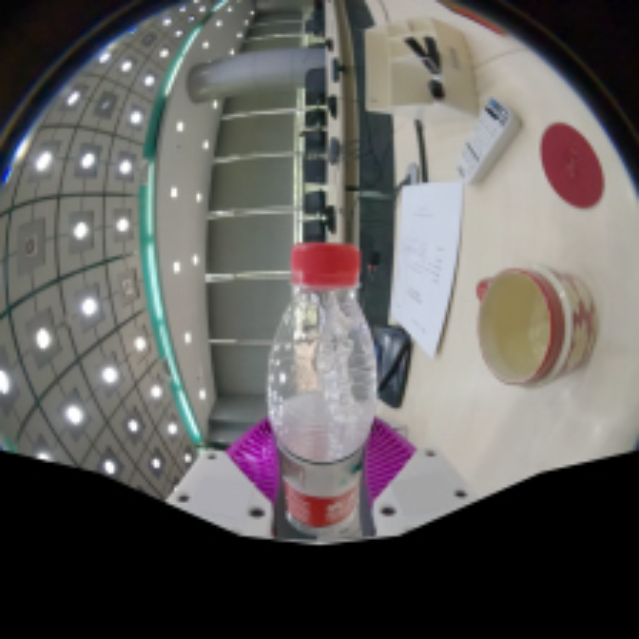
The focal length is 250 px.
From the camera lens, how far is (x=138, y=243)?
7.572 ft

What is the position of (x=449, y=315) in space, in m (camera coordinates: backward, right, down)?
(-0.358, 0.203, -0.005)

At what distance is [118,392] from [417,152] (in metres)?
2.943

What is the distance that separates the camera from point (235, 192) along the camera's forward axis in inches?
178.26

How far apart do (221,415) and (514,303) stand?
529.2cm

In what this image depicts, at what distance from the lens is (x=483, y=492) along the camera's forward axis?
20.9 centimetres

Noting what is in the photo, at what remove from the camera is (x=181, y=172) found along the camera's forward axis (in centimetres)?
302.6

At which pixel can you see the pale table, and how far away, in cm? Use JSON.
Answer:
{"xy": [500, 229], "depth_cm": 22.1}

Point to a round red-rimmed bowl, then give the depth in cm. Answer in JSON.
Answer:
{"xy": [532, 320], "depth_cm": 13.3}

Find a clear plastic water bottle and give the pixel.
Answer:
[315, 358]

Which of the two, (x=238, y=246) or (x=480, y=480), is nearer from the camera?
(x=480, y=480)

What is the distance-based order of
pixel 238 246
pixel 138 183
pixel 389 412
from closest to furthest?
pixel 389 412 → pixel 138 183 → pixel 238 246

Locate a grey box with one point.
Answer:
(455, 75)

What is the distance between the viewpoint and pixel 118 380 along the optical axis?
1879mm

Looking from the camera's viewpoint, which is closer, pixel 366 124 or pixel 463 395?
pixel 463 395

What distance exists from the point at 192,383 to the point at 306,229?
354.9 centimetres

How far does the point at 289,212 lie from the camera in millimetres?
4749

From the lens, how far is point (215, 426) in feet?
14.302

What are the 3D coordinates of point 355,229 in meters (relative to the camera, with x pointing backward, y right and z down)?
(-1.519, 0.218, -0.567)

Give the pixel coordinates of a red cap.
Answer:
(326, 266)

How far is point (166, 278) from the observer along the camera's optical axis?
3072mm

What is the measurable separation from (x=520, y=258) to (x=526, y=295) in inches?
4.67
